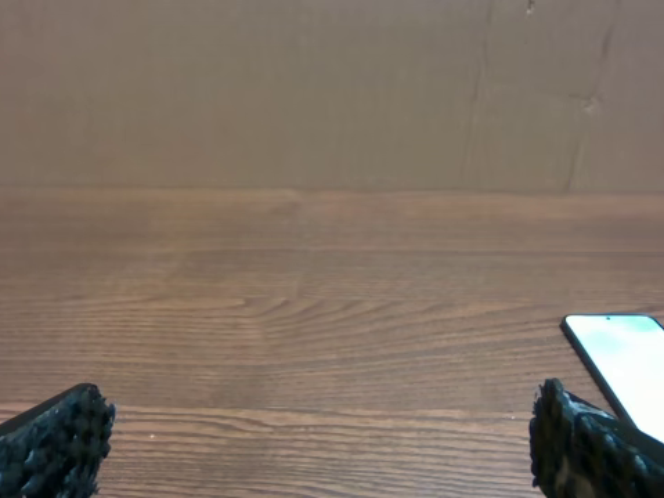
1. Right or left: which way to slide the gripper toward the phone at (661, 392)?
Right.
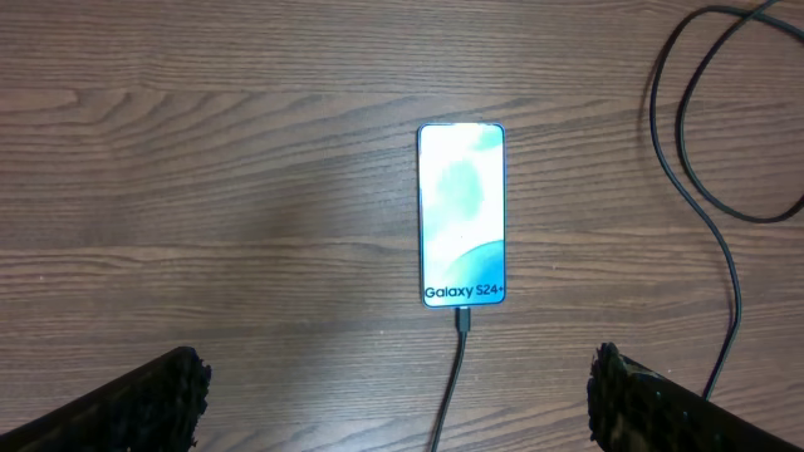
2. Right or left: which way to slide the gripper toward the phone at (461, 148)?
Right.
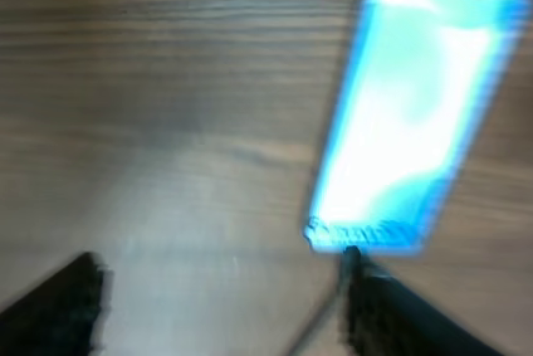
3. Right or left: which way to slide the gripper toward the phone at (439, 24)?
Right.
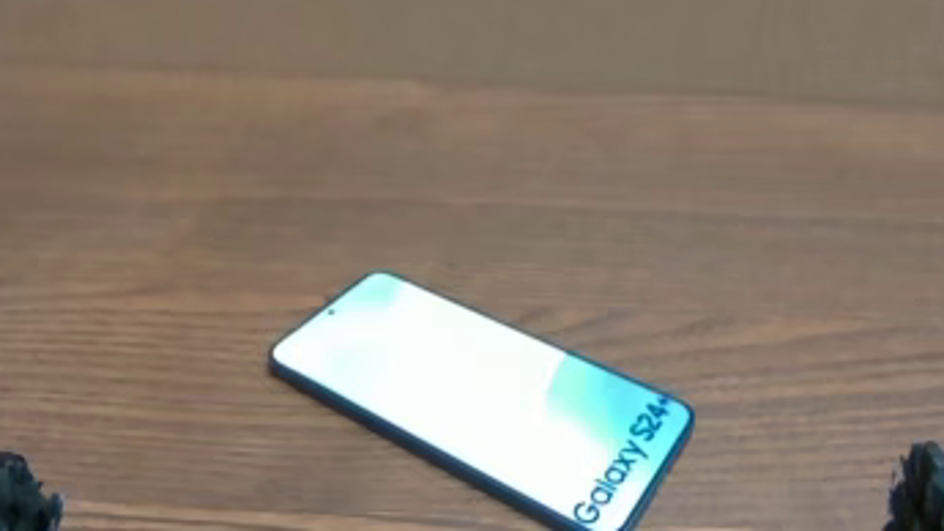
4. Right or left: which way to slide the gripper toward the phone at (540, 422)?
Right.
